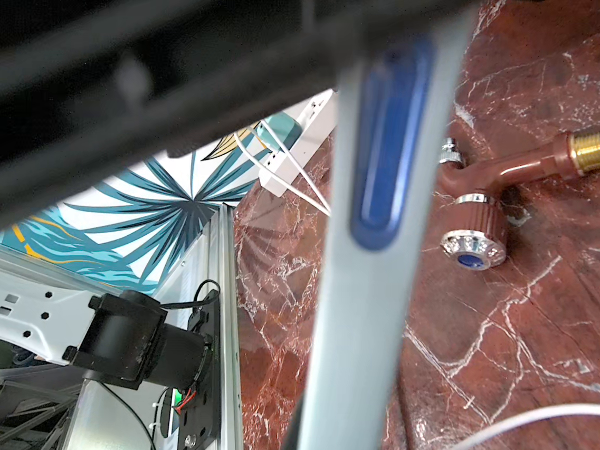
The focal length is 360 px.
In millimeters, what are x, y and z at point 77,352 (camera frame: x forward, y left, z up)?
(357, 207, -110)

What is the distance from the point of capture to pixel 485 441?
0.616ft

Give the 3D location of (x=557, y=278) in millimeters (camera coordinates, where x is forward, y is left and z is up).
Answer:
(189, -144, -28)

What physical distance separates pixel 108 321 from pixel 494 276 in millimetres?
356

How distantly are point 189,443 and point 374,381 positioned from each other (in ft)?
1.38

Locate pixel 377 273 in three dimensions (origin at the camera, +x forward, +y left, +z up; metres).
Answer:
(0.040, -0.009, -0.005)

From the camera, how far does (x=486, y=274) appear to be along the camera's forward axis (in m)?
0.22

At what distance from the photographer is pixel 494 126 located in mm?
266

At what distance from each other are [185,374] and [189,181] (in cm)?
34.8

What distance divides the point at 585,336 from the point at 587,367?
14 mm

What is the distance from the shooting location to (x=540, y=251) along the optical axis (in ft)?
0.66

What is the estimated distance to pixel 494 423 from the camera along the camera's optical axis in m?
0.19

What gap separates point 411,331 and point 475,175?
11.2 centimetres

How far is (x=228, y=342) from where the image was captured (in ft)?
1.47

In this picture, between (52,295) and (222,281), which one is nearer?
(52,295)

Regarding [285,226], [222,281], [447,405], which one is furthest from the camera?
[222,281]

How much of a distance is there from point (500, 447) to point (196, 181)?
1.993ft

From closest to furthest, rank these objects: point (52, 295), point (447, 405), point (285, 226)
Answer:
1. point (447, 405)
2. point (52, 295)
3. point (285, 226)

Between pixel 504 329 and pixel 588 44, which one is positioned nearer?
pixel 504 329

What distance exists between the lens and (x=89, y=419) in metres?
0.76

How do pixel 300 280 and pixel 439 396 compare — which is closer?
pixel 439 396

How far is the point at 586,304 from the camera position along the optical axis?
0.568ft

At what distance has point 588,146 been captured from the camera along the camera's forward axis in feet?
0.60
